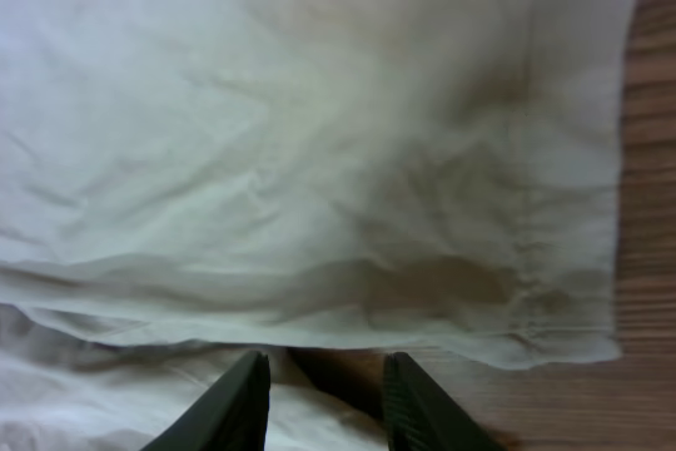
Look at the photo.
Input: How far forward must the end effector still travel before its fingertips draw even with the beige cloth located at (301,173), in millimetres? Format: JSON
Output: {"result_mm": 81}
